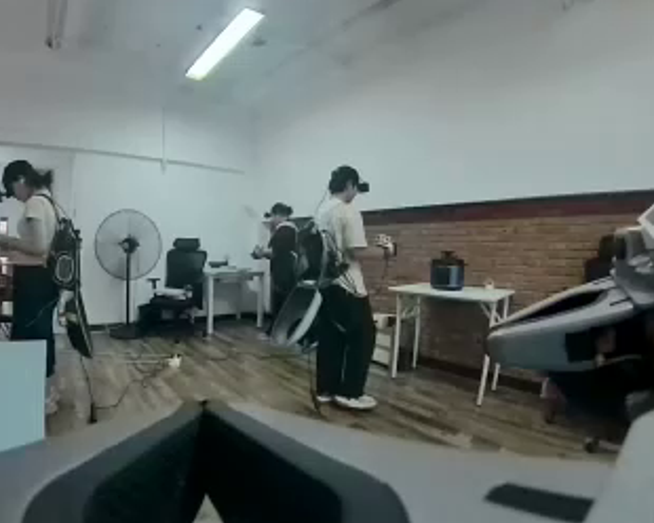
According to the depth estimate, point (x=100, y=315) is 2.93 meters from the camera.
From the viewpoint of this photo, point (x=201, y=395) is 2.04 meters away.
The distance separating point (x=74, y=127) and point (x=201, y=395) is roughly 3.10 meters.
